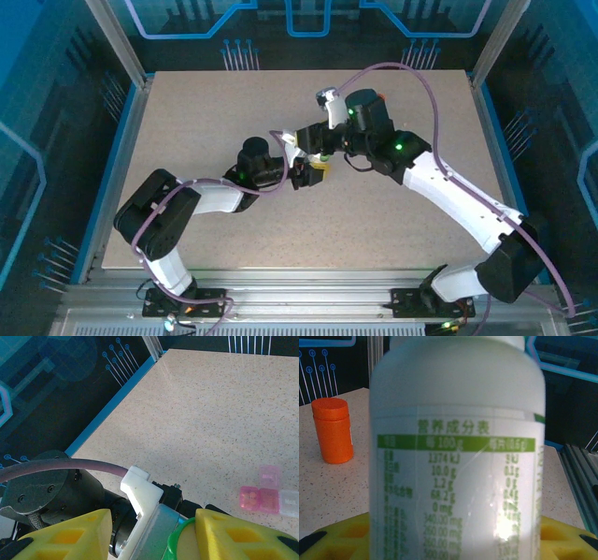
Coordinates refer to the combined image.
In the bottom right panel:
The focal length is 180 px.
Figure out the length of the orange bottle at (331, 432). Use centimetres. Roughly 11.7 cm at its longest.
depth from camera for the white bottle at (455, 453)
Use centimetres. About 4.6 cm from the camera.
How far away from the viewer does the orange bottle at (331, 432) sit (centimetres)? 29.6 cm.
